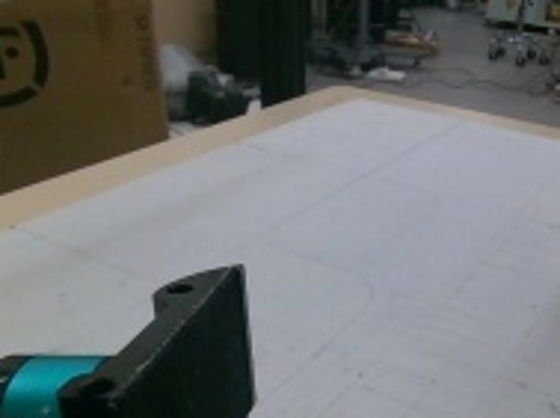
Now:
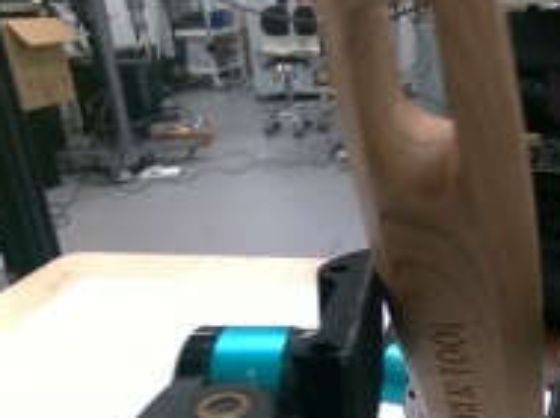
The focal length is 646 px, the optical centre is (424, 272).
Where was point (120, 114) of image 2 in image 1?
[362, 14]
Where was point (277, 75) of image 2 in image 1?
[511, 2]
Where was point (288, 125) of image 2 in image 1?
[512, 52]
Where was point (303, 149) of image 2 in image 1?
[523, 77]
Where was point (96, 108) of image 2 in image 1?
[342, 5]
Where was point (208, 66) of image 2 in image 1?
out of view
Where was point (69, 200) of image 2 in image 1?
[305, 84]
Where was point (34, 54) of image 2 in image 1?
out of view
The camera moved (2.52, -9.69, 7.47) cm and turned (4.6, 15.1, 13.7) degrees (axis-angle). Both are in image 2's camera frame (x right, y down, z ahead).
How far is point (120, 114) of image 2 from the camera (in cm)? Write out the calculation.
Match in image 1: (362, 14)
Lens distortion: small
Corrected for the turn = (362, 14) rotated by (-4.6, -15.1, -13.7) degrees = (129, 99)
Disparity in y = 99 − 114 = -15 px
Pixels from centre = 99 − 272 = -173 px
Depth = (focal length × move down − pixels from centre × move ahead) ÷ disparity = (646 × (-9.69) − (-173) × 7.47) ÷ (-15) = (-6259.74 − (-1292.31)) ÷ (-15) = -4967.43 ÷ (-15) = 331.2 cm
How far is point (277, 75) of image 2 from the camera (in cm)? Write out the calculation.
Match in image 1: (511, 2)
Lens distortion: small
Corrected for the turn = (511, 2) rotated by (-4.6, -15.1, -13.7) degrees = (282, 66)
Disparity in y = 66 − 75 = -9 px, too small to triangulate
Estimated depth ≈ 426.8 cm
